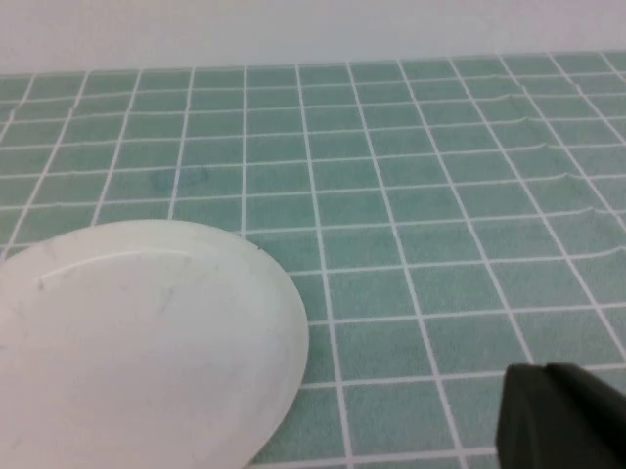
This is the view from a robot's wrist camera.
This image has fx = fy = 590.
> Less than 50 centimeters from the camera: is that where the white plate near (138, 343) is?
Yep
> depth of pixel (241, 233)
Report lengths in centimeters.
Around 38 centimeters
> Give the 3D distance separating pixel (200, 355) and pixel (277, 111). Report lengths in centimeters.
Around 24 centimeters
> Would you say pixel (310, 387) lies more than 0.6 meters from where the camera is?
Nope
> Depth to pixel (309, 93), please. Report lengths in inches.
Around 20 inches
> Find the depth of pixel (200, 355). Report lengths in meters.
Around 0.30 meters
